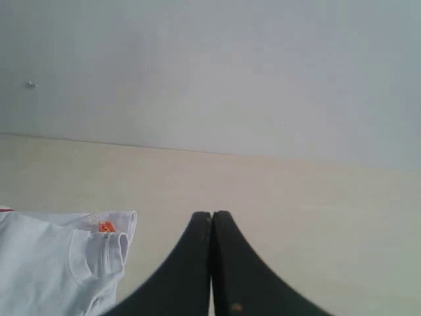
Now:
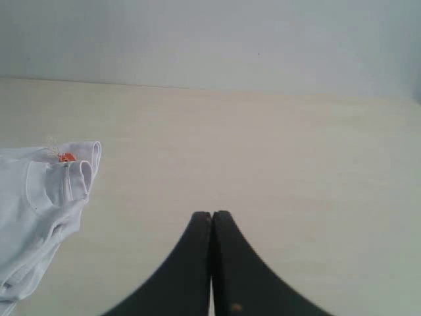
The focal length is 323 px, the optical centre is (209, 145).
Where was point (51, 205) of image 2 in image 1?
[91, 275]
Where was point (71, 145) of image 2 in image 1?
[110, 214]
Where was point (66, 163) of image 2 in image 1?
[106, 234]
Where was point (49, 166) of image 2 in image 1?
[90, 235]
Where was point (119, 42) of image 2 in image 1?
[157, 112]
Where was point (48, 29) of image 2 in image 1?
[96, 100]
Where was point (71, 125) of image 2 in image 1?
[110, 190]
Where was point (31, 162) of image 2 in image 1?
[75, 231]
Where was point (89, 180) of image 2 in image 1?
[125, 250]
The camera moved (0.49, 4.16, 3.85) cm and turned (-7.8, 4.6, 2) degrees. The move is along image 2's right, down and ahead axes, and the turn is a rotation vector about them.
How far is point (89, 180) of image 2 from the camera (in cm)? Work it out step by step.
Same point in image 1: (125, 250)
Lens distortion: small
With the camera's turn undone = (125, 250) rotated by (7.8, -4.6, -2) degrees = (103, 208)
Disparity in y = 208 - 180 = 28 px
Pixels from centre = 208 - 145 = 63 px
Depth = (focal length * move down - pixels from centre * move ahead) / disparity = (323 * 4.16 - 63 * 3.85) / 28 = (1343.68 - 242.55) / 28 = 1101.13 / 28 = 39.3 cm
